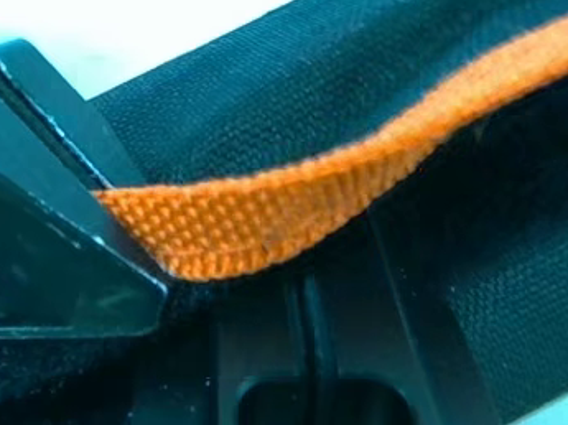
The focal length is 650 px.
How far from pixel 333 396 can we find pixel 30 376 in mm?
45

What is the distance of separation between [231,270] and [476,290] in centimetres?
3.6

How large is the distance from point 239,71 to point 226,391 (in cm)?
4.3

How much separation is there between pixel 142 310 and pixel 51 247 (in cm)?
1.1

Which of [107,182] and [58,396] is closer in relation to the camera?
[107,182]

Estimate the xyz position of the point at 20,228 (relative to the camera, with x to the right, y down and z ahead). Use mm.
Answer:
(-26, 2, 61)

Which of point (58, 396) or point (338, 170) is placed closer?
point (338, 170)

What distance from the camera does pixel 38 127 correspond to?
65 millimetres

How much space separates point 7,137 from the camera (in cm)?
5.9

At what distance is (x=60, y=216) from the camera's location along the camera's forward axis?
0.195ft

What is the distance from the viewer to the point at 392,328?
0.216 ft

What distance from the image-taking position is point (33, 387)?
0.286 ft

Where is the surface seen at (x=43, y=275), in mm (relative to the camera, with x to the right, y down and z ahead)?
(-24, 6, 64)

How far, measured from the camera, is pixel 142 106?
0.284ft

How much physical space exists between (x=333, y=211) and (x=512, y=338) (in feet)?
0.120

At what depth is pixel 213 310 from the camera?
6.7 cm

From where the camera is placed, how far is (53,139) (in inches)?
2.57

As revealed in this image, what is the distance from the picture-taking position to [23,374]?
0.085 metres

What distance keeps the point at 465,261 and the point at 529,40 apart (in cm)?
2.9

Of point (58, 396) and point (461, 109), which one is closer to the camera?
point (461, 109)

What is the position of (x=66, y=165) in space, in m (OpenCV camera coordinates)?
(-0.023, -0.005, 0.065)
